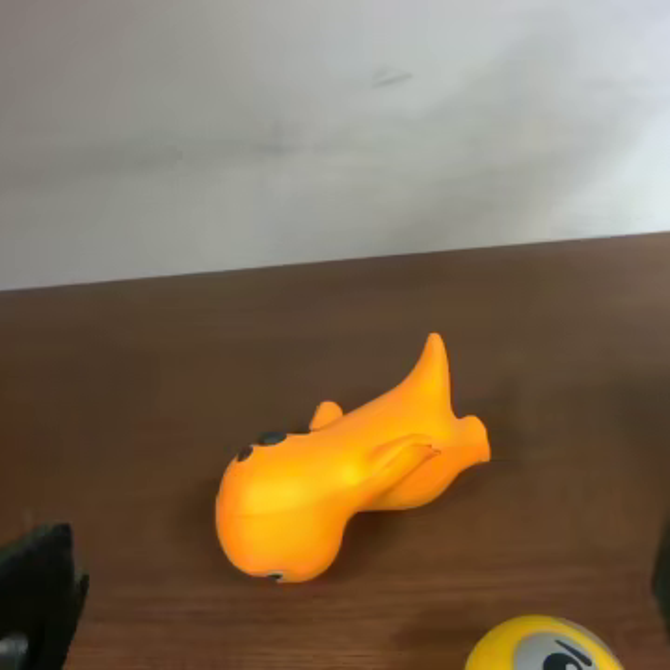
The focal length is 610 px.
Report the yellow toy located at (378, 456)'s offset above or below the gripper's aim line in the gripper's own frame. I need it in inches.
4.0 inches down.

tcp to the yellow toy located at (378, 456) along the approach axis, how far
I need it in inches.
6.2 inches forward.

